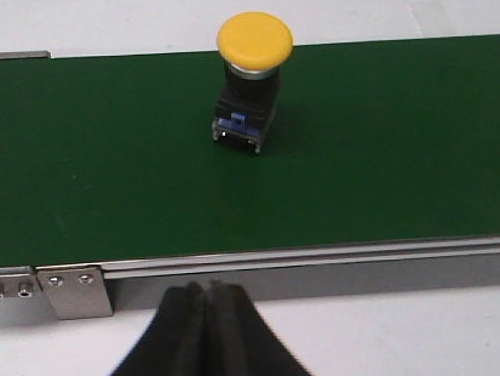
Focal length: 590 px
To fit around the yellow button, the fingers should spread 0.04 meters.
